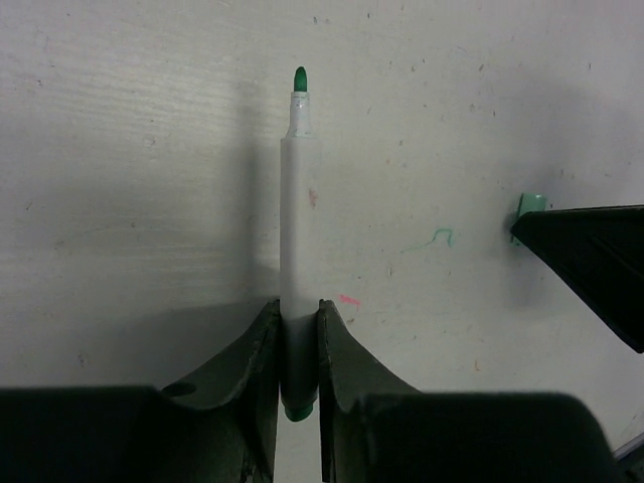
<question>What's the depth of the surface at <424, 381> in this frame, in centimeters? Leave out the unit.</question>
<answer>21.1</answer>
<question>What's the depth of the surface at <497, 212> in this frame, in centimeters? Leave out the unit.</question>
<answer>21.5</answer>
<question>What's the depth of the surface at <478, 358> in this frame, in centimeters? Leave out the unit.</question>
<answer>23.5</answer>
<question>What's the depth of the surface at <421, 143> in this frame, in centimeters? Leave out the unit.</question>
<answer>17.5</answer>
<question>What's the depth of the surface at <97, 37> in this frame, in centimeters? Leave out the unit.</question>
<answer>10.5</answer>
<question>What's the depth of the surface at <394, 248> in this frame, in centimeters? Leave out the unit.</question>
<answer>17.9</answer>
